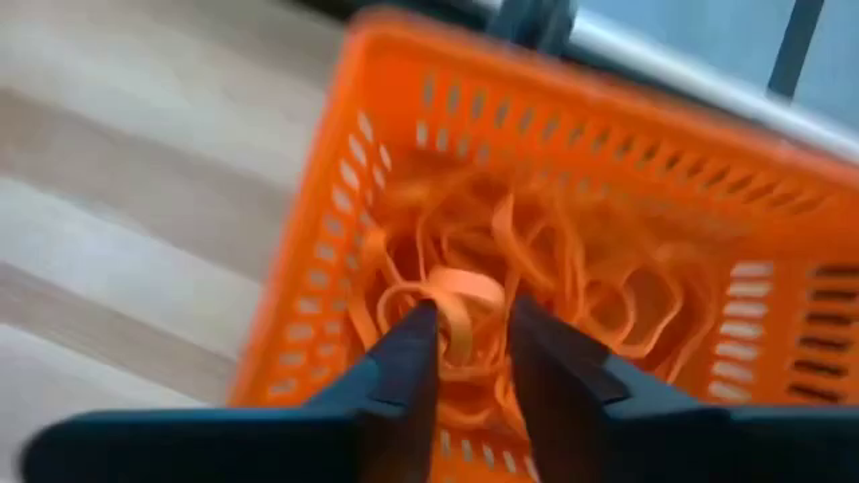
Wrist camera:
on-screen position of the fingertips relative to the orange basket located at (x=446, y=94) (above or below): below
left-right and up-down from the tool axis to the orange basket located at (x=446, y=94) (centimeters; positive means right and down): -0.8, -5.2
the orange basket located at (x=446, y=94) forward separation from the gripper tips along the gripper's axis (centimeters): 2.9
